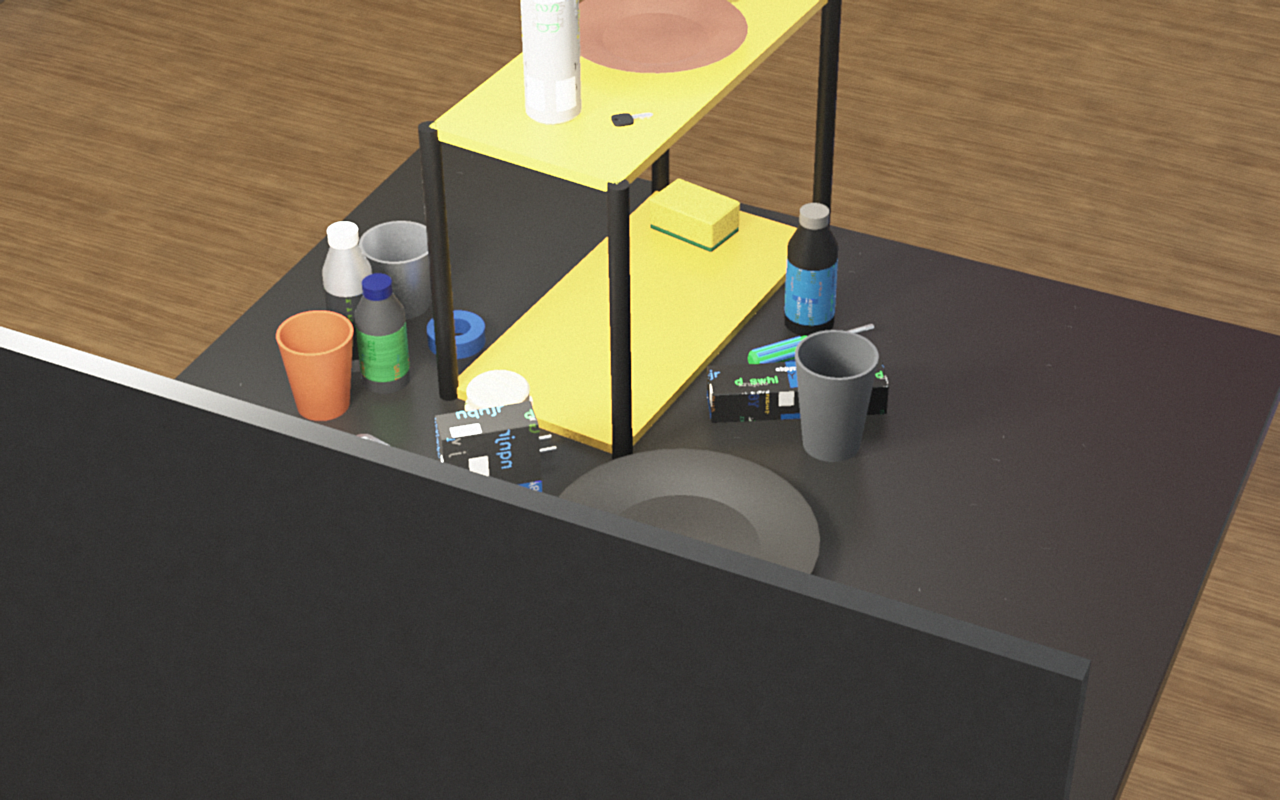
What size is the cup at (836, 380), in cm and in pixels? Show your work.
Real size ≈ 12.9 cm
Endpoints: (836, 330), (836, 461)
Apparent size = 461 - 330 = 131 px
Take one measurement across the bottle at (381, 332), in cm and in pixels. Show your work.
Real size ≈ 4.8 cm
Endpoints: (357, 335), (405, 331)
Apparent size = √((405 - 357)² + (335 - 331)²) = 48 px
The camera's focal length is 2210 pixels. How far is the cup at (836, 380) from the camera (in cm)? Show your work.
Depth = focal length × real size / apparent size = 2210 × 12.9 / 131 = 217.6 cm
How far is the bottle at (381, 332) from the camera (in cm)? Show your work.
Depth = focal length × real size / apparent size = 2210 × 4.8 / 48 = 221.0 cm
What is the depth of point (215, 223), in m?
3.941
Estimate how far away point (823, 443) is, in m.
2.165
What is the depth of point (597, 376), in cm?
227.5
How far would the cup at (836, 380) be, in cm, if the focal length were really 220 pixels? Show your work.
Depth = focal length × real size / apparent size = 220 × 12.9 / 131 = 21.7 cm
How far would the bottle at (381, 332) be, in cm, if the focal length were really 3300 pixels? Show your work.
Depth = focal length × real size / apparent size = 3300 × 4.8 / 48 = 330.0 cm
